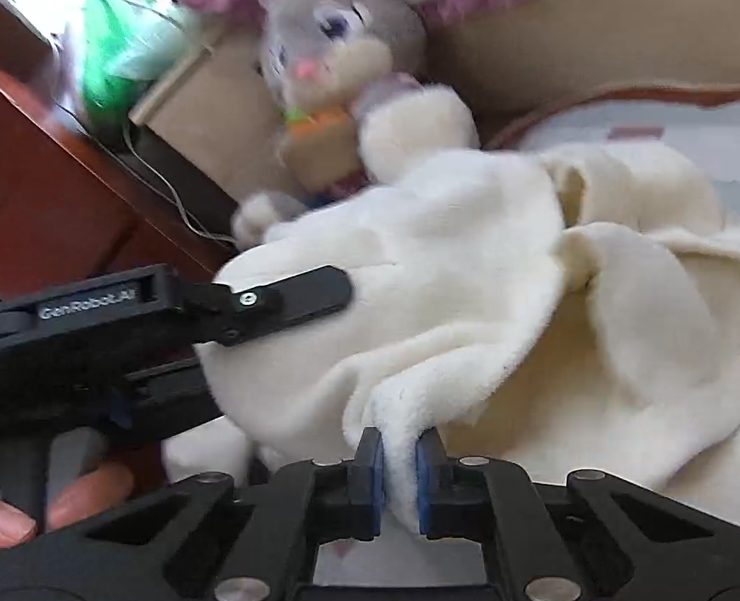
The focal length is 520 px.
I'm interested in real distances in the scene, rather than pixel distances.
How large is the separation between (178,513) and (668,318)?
154 millimetres

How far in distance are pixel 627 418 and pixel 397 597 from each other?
13.3 cm

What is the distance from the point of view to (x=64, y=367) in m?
0.170

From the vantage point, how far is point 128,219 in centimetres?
44.3

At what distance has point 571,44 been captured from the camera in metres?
0.450

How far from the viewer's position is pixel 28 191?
0.395 m

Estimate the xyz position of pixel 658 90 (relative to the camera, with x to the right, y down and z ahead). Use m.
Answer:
(0.259, -0.196, 0.401)

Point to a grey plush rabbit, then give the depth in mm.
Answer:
(334,63), 519 mm

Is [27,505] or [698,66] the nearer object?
[27,505]

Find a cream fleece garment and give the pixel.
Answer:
(546, 310)

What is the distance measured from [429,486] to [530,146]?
19.61 inches

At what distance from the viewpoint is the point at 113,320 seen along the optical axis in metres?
0.161

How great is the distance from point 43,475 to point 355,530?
157 mm

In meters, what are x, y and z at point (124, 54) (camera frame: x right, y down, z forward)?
(-0.322, -0.322, 0.579)

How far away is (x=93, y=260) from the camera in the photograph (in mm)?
436

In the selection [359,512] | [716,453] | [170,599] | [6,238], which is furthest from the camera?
[6,238]

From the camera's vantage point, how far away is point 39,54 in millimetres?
612

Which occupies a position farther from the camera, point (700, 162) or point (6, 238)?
point (6, 238)

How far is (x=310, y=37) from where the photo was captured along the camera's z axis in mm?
529
